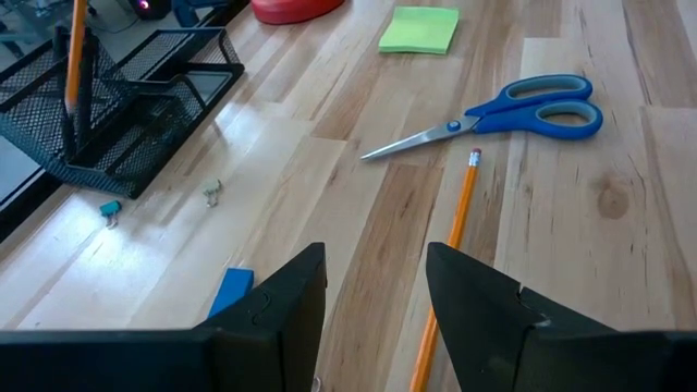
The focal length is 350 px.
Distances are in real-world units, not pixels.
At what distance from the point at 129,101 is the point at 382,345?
0.338 meters

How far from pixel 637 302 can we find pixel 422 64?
27.5 centimetres

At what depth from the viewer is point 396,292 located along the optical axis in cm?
21.7

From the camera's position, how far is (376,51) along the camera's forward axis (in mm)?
398

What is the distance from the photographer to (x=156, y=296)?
25.0 centimetres

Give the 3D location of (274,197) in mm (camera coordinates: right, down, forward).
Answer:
(-62, -1, 288)

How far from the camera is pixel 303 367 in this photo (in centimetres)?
7.5

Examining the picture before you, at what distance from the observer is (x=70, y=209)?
1.079ft

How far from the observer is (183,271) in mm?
259

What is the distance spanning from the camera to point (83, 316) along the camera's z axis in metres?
0.251

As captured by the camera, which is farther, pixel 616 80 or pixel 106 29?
pixel 106 29

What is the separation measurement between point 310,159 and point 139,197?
0.533 ft

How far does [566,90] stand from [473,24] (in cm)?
15.5

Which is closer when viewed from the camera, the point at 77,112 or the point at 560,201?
the point at 560,201

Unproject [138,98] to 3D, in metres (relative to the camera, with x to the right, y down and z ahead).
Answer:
(-0.214, -0.101, 0.353)

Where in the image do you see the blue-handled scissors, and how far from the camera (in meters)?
(523, 114), 0.276 meters

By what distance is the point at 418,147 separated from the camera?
11.45 inches

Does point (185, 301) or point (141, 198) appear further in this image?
point (141, 198)

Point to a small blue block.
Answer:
(232,293)
